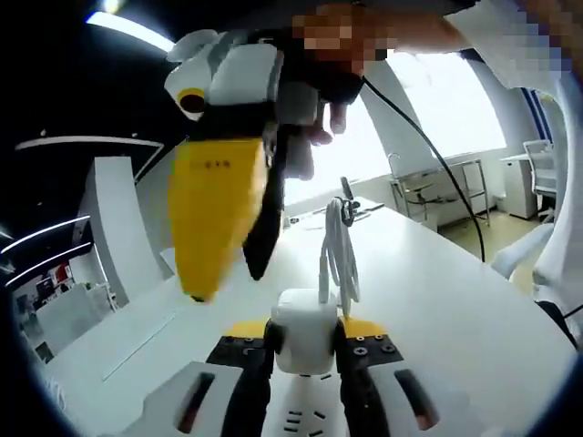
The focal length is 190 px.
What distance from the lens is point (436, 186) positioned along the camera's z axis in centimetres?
174.6

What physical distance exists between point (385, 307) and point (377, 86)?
2.599 metres

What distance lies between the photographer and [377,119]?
6.147 ft

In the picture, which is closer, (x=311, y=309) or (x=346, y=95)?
(x=311, y=309)

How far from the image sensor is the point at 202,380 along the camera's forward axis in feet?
0.149

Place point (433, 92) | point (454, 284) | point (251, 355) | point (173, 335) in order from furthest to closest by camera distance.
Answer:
point (433, 92) → point (173, 335) → point (454, 284) → point (251, 355)

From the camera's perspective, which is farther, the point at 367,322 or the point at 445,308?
the point at 445,308

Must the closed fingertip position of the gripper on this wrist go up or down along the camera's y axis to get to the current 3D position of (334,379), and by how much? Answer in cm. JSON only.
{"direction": "down", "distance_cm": 6.7}

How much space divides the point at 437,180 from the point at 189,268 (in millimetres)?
2390

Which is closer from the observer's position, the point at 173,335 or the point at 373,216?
the point at 173,335

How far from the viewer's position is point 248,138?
0.163 ft

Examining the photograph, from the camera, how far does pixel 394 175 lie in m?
1.968

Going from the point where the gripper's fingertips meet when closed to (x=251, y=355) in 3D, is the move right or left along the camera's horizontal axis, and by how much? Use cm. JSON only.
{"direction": "left", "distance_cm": 1.8}

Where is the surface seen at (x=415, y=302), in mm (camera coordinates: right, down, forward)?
(121, 76, 166)

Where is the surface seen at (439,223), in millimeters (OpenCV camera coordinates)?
(1613, -82, 1825)

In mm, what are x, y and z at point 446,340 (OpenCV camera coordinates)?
(117, 88, 102)

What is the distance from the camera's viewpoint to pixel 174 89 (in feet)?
0.290

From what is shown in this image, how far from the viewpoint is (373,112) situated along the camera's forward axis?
6.109 feet

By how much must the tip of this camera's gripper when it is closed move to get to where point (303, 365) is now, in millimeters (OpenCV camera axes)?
(4, 27, -33)

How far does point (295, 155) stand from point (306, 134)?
0.021 metres

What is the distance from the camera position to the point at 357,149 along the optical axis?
6.718 ft

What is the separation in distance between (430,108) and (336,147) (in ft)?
4.690

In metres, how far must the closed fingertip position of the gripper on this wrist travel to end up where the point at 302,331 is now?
0.034

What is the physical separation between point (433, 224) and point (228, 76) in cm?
227.4

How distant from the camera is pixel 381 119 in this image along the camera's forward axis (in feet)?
6.113

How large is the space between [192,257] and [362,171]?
2.279 m

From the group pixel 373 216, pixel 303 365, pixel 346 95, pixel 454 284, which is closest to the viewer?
pixel 303 365
